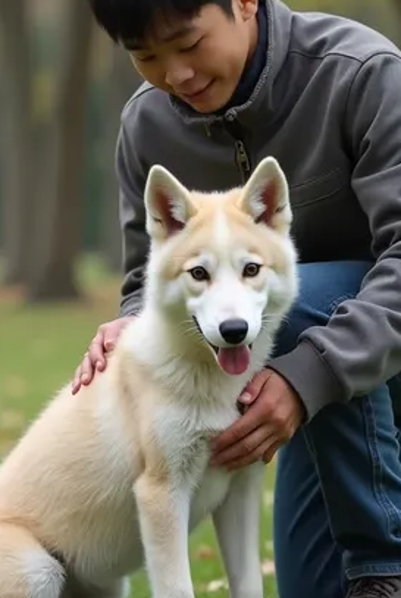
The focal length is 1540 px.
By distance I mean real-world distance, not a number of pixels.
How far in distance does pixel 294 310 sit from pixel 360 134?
516 millimetres

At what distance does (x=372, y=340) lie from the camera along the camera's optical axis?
3.90 meters

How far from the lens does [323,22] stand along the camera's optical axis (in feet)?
14.5

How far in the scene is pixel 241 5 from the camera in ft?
13.7

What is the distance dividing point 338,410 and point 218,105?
91cm

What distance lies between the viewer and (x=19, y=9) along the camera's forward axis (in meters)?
21.8

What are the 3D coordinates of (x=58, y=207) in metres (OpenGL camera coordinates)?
(-1.79, 1.14, -19.34)

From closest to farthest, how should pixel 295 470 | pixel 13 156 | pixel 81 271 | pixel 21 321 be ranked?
1. pixel 295 470
2. pixel 21 321
3. pixel 13 156
4. pixel 81 271

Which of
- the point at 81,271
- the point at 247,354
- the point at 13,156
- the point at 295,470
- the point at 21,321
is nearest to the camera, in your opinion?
the point at 247,354

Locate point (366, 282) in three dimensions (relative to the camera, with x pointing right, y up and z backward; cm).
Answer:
(43, 4, -403)

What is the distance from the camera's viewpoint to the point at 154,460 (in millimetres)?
3910

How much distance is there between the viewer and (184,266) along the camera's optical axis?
375cm

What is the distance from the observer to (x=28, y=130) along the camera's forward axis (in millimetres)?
22915

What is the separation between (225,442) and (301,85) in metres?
1.06

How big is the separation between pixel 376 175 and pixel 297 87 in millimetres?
389

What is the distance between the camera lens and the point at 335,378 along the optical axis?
153 inches

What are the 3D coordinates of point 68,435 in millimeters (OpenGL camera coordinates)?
(-360, -372, -4217)

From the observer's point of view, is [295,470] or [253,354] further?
[295,470]

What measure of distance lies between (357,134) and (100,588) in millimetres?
1448

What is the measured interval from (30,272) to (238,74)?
18.3m

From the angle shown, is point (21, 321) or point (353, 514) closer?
point (353, 514)

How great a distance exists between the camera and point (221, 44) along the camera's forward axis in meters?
4.07

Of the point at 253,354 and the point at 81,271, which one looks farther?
the point at 81,271
